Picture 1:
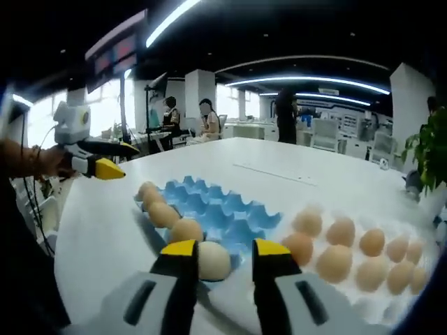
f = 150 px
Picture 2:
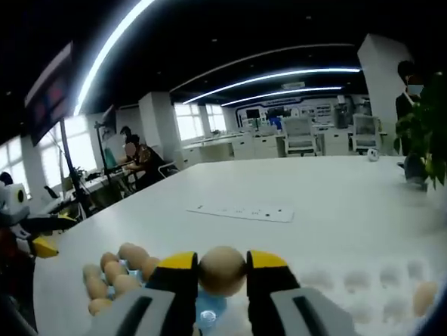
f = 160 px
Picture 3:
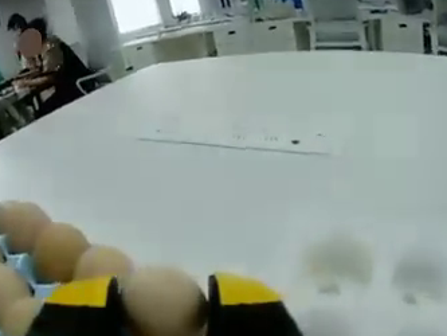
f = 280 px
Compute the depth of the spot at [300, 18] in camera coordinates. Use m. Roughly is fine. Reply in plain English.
I'd say 2.1 m.
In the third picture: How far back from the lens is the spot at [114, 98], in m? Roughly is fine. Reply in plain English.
I'd estimate 0.7 m.
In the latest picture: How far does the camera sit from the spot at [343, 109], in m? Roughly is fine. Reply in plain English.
Around 0.4 m.
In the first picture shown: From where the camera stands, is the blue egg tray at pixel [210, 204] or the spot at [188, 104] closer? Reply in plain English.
The blue egg tray at pixel [210, 204], I think.
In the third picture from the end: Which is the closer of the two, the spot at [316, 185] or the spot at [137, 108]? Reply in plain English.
That's the spot at [316, 185].
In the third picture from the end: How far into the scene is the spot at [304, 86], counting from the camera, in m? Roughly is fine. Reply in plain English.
It's about 4.6 m away.
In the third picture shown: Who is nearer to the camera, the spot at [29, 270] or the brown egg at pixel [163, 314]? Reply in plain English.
The brown egg at pixel [163, 314], by the look of it.
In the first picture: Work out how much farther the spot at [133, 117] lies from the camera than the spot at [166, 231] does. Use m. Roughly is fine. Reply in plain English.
by 3.4 m
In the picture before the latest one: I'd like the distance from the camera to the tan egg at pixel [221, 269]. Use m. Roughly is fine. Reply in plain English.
It's 0.1 m away.
